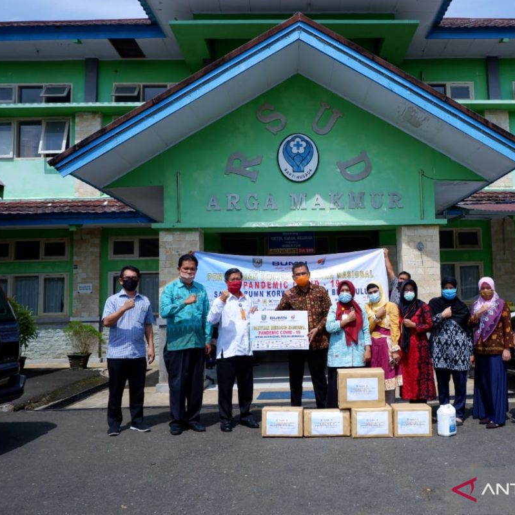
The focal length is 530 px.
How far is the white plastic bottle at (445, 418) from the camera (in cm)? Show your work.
Opposite edges: (446, 404), (447, 436)
Real size ≈ 35.6 cm
Apparent size = √((447 − 446)² + (436 − 404)²) = 32 px
Depth = focal length × real size / apparent size = 530 × 35.6 / 32 = 589.6 cm
